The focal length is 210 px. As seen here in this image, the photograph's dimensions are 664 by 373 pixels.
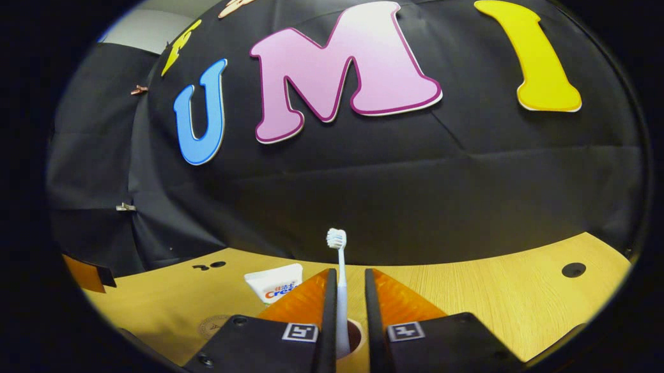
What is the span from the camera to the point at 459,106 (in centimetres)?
24.8

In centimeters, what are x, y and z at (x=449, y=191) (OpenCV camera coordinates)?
(18.8, 1.0, 29.2)

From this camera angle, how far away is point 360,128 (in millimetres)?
319

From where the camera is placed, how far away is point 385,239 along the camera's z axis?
1.216 feet

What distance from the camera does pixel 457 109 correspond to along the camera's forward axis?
9.87 inches

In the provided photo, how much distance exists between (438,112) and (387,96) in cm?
8.5

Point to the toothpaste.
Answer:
(275, 282)

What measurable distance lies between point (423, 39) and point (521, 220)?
0.396 m

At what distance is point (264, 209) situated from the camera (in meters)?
0.476

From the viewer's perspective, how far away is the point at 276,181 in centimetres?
42.2

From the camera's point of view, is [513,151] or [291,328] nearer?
[291,328]

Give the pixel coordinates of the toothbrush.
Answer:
(340, 292)

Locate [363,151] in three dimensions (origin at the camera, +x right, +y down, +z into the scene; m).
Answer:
(0.052, -0.066, 0.329)

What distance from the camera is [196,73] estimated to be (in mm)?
436

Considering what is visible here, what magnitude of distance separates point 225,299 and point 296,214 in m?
0.264

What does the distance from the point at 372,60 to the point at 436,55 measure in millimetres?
109

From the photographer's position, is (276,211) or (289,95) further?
(276,211)

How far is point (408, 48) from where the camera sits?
0.247 m

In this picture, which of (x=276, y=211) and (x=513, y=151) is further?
(x=276, y=211)
